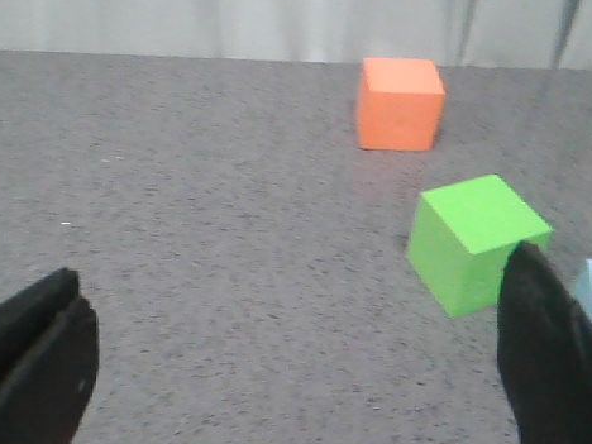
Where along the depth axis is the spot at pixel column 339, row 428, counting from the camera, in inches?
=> 13.8
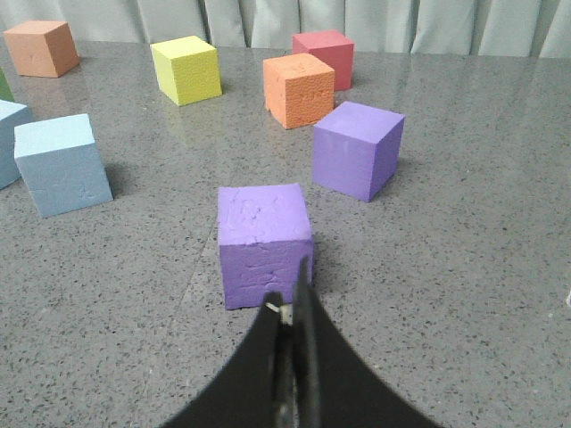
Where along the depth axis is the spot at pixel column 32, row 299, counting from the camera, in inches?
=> 12.1
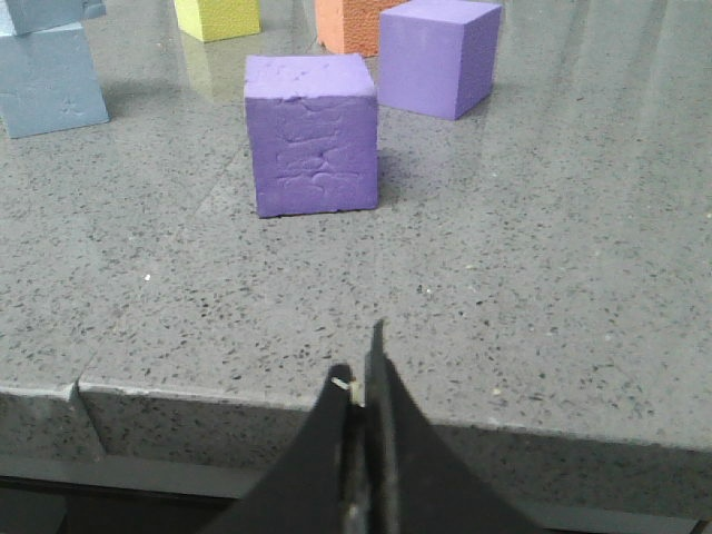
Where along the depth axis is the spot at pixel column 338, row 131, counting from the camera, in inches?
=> 9.7
